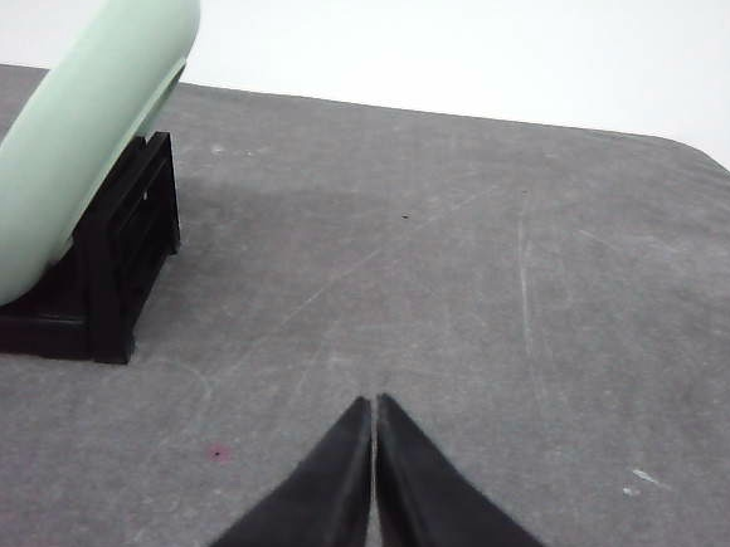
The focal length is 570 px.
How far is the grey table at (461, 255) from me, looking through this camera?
40.7 cm

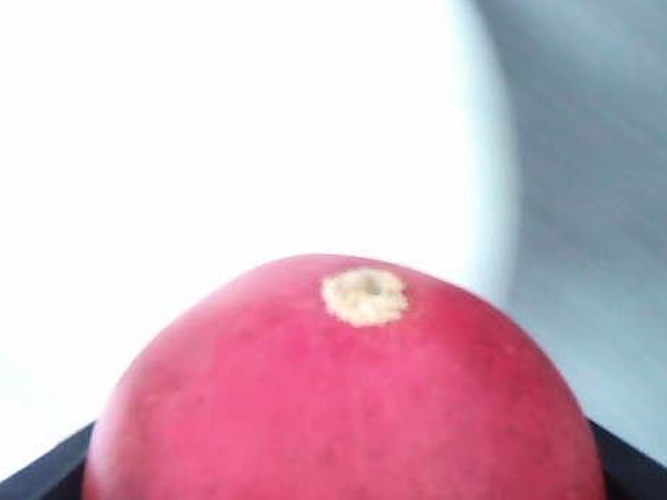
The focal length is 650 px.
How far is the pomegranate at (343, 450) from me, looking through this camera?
6.6 cm

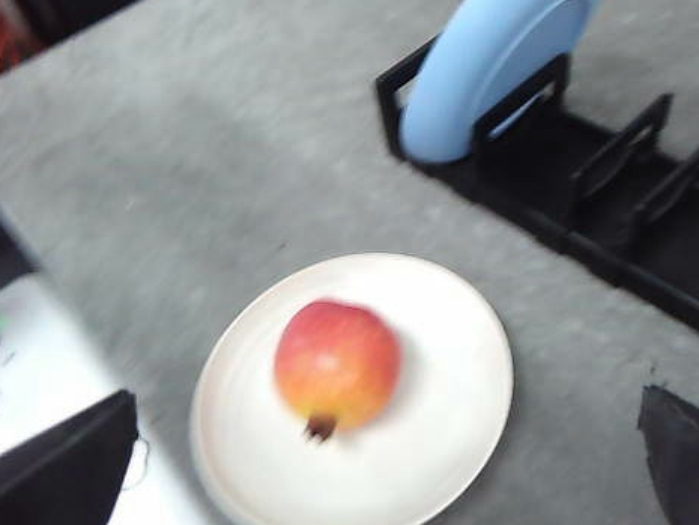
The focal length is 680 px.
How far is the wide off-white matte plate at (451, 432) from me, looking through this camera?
41.5 cm

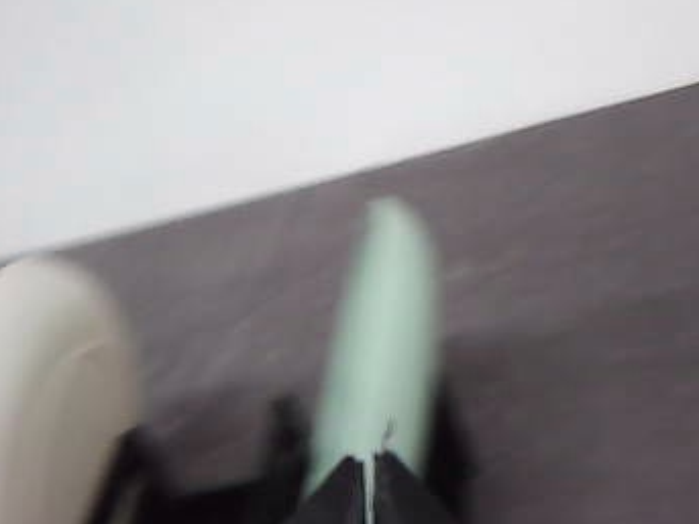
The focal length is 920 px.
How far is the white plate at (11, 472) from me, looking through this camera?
37.1 cm

